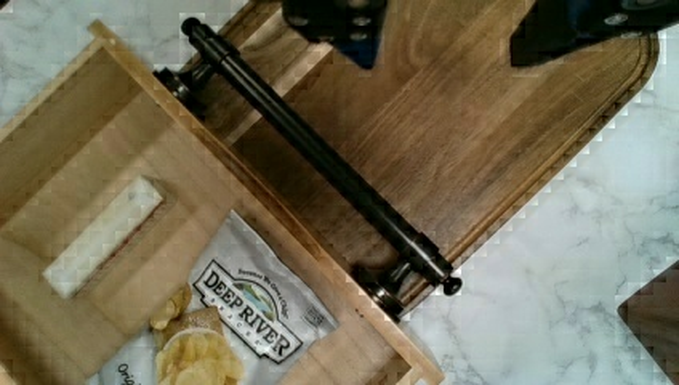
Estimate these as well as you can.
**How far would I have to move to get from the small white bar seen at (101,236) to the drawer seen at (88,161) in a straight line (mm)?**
about 84 millimetres

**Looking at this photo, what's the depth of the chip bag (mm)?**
about 393 millimetres

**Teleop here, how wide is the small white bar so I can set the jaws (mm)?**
about 28 millimetres

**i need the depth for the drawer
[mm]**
about 445 millimetres

